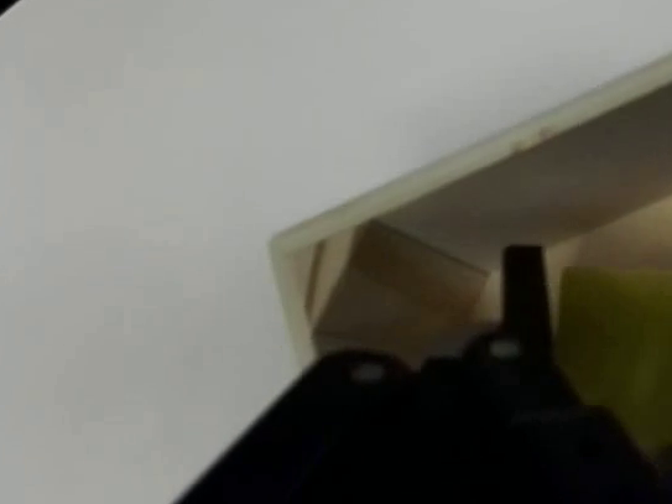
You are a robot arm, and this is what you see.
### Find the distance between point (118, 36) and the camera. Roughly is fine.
That's 28 cm.

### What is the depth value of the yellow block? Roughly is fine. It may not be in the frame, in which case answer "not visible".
I'd say 17 cm.

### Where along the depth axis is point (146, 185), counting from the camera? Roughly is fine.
26 cm from the camera.

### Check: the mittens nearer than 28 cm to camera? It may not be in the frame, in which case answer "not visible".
not visible

